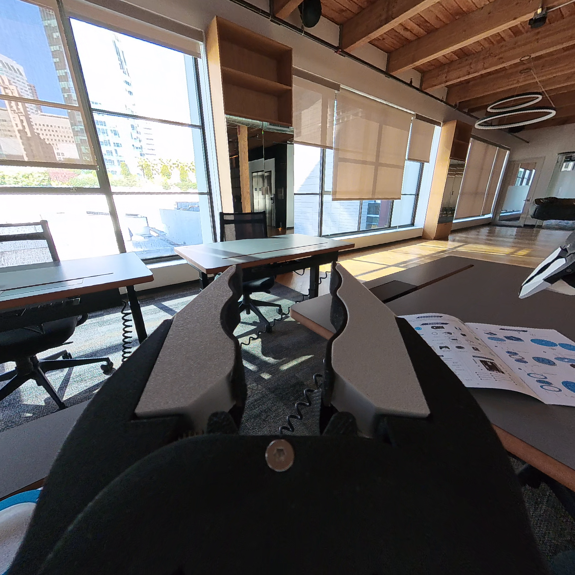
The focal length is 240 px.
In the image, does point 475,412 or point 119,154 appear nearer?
point 475,412

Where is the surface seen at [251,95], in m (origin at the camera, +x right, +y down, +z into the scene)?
(-0.459, -2.418, 3.046)

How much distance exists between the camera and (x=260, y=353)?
1.83m

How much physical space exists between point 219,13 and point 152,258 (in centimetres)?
284.3

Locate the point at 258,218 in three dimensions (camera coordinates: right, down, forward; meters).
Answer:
(-0.278, -0.665, 2.322)

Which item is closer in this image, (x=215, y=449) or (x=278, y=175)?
(x=215, y=449)

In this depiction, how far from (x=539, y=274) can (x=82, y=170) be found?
11.848 ft

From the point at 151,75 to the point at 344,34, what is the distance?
280.4 cm

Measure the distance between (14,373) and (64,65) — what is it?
2797 millimetres

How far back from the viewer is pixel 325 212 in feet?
15.71

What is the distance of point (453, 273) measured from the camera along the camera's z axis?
3.622ft

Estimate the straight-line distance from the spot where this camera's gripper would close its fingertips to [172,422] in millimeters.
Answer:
108

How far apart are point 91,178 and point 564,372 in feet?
12.14

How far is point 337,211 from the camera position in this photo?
4972mm

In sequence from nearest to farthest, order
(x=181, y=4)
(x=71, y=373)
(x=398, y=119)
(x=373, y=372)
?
(x=373, y=372) < (x=71, y=373) < (x=181, y=4) < (x=398, y=119)

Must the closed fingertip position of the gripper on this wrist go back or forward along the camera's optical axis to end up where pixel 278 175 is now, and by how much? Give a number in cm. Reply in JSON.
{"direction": "forward", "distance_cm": 306.0}

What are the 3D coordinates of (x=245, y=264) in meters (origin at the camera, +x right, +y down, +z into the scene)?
(-0.245, -0.131, 1.396)

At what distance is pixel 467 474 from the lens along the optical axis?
0.05 meters

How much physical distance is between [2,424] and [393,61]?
20.948 feet

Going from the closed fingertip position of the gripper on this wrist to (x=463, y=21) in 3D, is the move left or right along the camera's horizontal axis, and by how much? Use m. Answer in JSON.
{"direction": "right", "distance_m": 2.437}

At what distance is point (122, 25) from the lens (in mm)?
2320

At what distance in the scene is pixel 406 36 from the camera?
3780 millimetres

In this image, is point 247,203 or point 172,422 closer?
point 172,422

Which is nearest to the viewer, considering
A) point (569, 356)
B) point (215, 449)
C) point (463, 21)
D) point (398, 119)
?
point (215, 449)

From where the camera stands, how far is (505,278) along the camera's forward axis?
1031 millimetres

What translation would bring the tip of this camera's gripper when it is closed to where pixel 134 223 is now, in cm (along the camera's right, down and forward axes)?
(-189.9, -77.6, 284.4)

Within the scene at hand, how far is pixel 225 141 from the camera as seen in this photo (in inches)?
108.41
